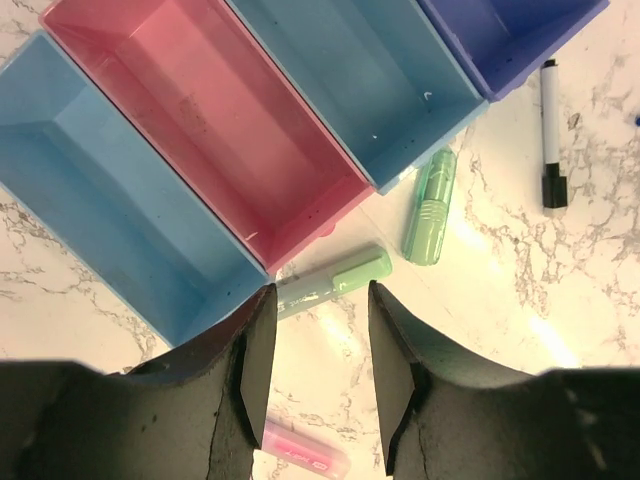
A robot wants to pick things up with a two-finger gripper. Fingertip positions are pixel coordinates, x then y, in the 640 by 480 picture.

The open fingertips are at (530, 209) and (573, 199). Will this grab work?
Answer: Yes

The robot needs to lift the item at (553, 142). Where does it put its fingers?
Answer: [[528, 177], [572, 168]]

